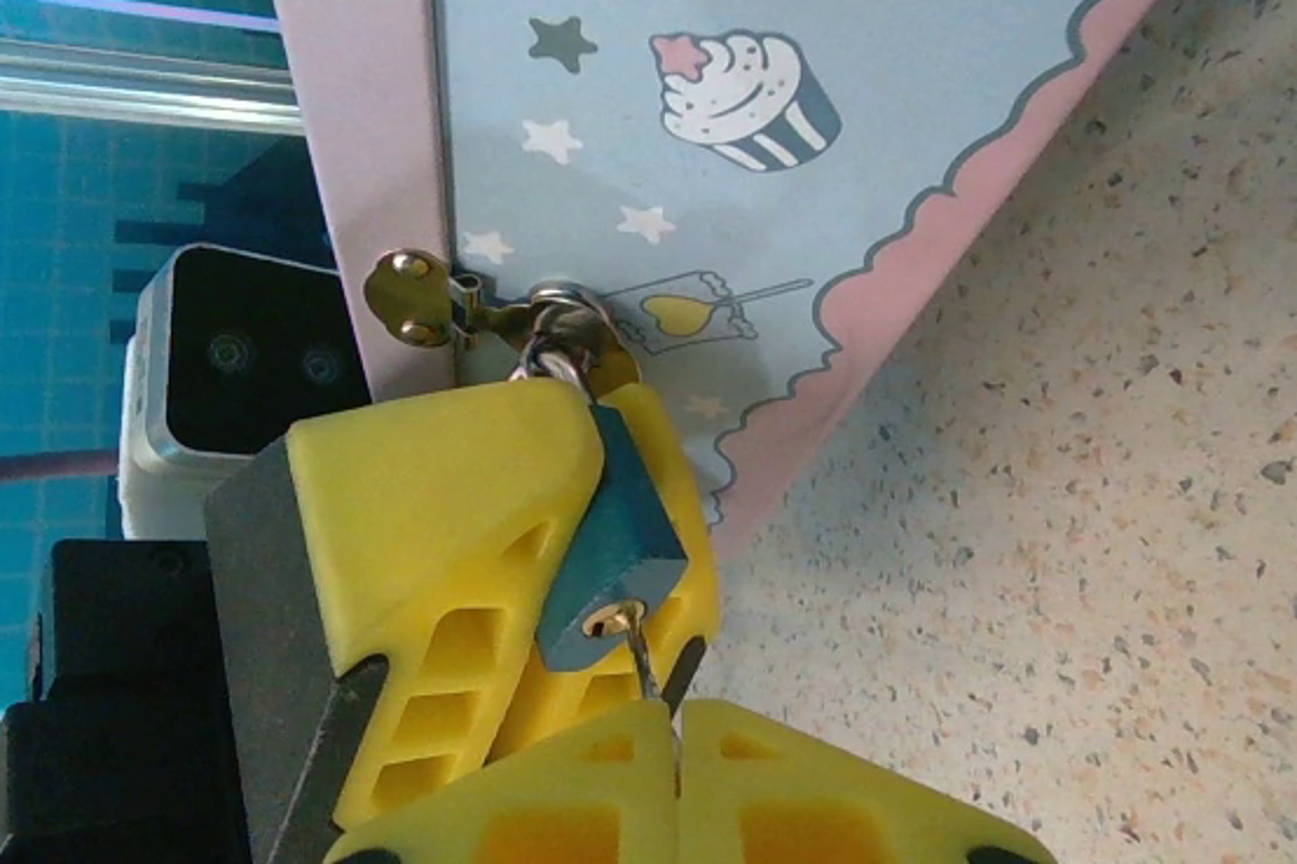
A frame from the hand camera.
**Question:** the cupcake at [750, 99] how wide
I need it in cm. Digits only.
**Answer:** 1.7

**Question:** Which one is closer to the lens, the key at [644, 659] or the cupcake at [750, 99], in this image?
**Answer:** cupcake

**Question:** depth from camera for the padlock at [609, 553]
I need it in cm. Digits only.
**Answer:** 10.6

